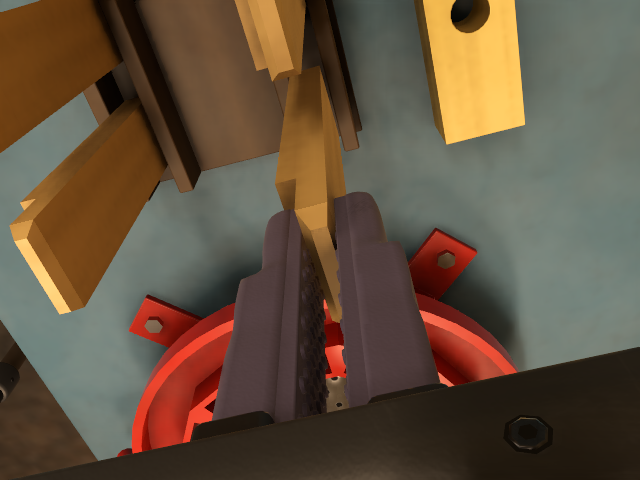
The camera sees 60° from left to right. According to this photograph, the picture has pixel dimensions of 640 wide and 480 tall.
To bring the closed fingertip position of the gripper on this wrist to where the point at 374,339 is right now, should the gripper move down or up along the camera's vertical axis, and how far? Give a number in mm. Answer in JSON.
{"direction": "down", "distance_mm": 19}

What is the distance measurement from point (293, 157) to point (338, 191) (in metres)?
0.020

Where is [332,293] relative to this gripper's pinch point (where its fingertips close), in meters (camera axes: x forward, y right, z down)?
(-0.016, 0.001, 0.015)

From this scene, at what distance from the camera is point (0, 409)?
1465mm

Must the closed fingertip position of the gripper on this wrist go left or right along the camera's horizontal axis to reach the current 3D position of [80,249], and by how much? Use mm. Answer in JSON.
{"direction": "left", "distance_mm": 84}

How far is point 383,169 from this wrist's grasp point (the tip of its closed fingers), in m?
0.178

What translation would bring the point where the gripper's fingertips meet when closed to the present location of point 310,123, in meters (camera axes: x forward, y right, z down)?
(0.032, -0.005, -0.037)

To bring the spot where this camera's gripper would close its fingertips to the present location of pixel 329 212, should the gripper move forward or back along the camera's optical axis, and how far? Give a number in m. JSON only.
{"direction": "back", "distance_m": 0.022}

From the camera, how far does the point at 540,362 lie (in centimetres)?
39.8

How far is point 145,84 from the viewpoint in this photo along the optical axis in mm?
267

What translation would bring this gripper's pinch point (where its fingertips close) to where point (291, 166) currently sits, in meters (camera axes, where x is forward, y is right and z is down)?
(0.003, -0.010, -0.019)

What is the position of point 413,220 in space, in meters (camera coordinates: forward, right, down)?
(0.339, 0.057, -0.012)

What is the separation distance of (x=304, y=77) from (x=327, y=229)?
13.3cm

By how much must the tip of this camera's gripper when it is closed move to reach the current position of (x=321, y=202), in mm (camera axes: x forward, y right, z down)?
(-22, -2, -7)

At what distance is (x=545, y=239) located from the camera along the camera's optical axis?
0.347 m

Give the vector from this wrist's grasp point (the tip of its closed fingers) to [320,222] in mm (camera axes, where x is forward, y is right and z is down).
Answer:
(-25, -2, -2)

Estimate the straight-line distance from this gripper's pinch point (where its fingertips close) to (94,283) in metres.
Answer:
0.093

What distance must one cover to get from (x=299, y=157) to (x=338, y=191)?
0.020 m

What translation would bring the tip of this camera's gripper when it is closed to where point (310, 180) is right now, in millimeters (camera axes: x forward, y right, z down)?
(-9, -5, -13)

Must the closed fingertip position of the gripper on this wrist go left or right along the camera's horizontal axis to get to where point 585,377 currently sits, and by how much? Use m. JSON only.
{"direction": "right", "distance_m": 0.027}
